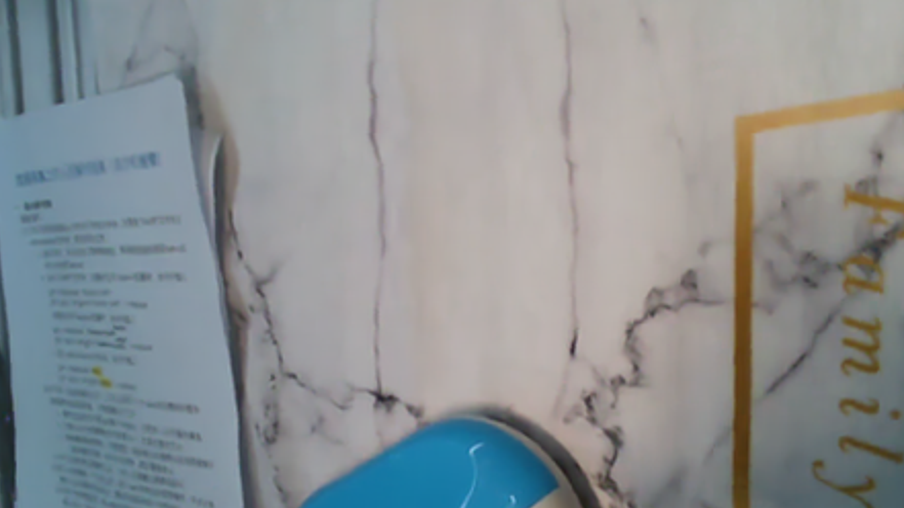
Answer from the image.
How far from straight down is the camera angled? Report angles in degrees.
39°

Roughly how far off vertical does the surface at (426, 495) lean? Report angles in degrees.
75°

